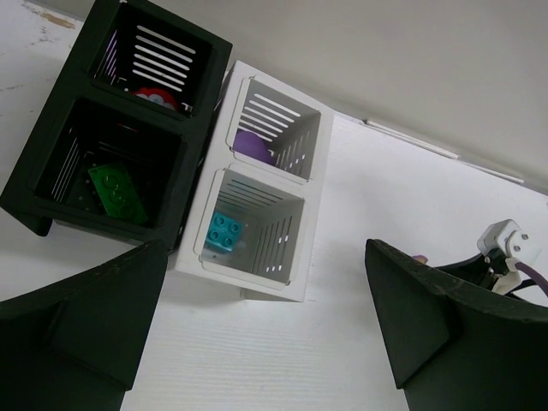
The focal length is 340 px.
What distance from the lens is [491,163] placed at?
0.680 meters

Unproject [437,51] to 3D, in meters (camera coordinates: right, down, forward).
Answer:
(0.199, -0.195, 0.408)

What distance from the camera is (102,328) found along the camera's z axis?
0.322 ft

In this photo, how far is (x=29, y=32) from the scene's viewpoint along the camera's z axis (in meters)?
0.344

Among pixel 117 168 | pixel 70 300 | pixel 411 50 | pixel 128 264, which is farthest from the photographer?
pixel 411 50

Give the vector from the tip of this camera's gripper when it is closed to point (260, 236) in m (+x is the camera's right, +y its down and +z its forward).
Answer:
(-0.011, 0.012, 0.203)

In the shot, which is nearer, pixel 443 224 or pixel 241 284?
pixel 241 284

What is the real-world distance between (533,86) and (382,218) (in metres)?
0.269

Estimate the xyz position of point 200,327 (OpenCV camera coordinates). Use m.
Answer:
(-0.080, 0.124, 0.354)

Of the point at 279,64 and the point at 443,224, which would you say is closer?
the point at 279,64

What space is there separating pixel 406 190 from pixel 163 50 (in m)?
0.407

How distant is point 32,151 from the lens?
0.210m

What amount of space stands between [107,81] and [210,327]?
261 millimetres

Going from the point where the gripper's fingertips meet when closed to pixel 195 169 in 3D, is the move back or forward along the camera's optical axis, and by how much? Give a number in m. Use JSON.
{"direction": "forward", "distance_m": 0.105}

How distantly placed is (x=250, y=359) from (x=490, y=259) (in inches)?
10.64

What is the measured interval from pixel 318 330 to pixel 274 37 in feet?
1.196

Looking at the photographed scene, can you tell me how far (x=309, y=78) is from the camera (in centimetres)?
47.9

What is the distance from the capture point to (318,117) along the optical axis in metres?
0.322

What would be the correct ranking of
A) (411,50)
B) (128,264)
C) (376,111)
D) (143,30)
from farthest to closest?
(376,111) → (411,50) → (143,30) → (128,264)

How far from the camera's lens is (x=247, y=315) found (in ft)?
1.243

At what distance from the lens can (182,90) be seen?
350 mm

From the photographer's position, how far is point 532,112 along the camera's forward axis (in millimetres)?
507

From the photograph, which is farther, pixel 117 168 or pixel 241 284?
pixel 117 168

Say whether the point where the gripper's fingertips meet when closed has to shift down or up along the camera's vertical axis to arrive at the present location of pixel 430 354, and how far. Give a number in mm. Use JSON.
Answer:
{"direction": "down", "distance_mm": 22}

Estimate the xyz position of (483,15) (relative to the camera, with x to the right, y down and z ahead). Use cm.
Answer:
(22.1, -20.8, 35.4)

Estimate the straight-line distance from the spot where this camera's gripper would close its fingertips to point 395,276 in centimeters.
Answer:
5.9
